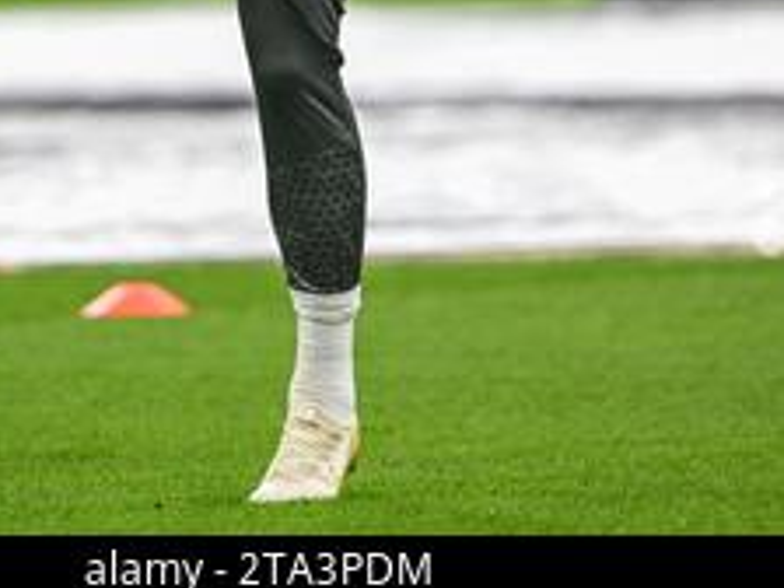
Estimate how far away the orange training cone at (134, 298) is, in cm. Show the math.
Edge pixels: (81, 309), (188, 307)
Physical size: about 24.6 cm
Apparent size = sqrt((188 - 81)^2 + (309 - 307)^2) = 107 px
Focal length: about 4820 px
Distance = focal length * physical size / apparent size = 4820 * 24.6 / 107 = 1108.1 cm
